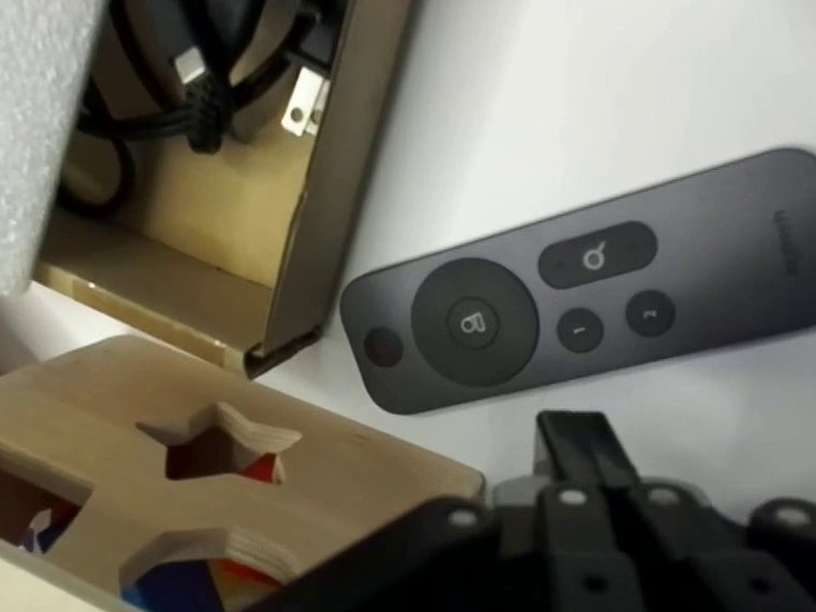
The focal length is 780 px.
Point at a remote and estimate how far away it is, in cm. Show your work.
Location: (697, 264)
Edge pixels: (576, 210), (622, 367)
Size in pixels = sqrt((622 - 576)^2 + (367 - 210)^2) = 164 px
Actual size ≈ 4.6 cm
Distance from the camera = focal length * actual size / size in pixels = 780 * 4.6 / 164 = 21.9 cm
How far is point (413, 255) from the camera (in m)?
0.242
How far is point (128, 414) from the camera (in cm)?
23.0
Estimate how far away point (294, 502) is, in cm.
20.9
